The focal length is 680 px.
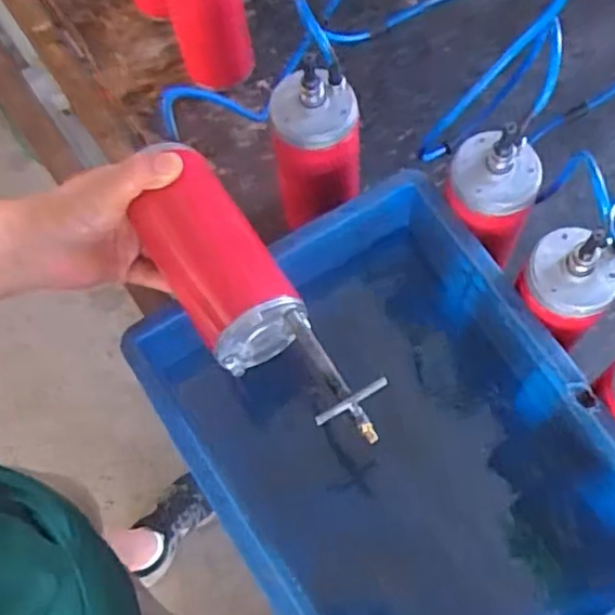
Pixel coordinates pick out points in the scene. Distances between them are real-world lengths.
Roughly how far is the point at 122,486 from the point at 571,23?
1136 mm

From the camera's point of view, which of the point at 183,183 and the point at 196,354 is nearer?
the point at 183,183

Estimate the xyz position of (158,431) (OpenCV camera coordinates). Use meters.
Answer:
(-0.312, 0.267, 1.441)

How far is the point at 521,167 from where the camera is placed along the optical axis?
570 mm

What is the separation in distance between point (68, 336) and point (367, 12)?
98.2 centimetres

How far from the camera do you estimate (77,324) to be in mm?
1553

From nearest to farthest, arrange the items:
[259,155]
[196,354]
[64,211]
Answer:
1. [64,211]
2. [196,354]
3. [259,155]

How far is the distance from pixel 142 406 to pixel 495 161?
42.41 inches

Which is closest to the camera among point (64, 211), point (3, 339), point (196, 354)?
point (64, 211)

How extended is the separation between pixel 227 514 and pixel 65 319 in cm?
115.7

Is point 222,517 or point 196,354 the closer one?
point 222,517

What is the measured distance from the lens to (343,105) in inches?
24.09

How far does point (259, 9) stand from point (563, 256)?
543mm

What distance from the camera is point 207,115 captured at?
811 mm

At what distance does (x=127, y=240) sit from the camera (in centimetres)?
58.4

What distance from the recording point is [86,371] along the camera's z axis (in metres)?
1.525

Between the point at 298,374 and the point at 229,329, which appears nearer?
the point at 229,329

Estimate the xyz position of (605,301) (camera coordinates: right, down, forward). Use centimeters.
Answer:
(23.2, -0.3, 52.0)

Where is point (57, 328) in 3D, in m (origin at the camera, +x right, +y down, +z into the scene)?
(-0.539, 0.057, 1.544)

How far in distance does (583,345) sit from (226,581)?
36.89 inches

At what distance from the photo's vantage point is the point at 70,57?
33.75 inches

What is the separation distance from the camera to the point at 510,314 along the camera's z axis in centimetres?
55.6

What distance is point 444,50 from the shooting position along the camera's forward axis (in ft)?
2.853
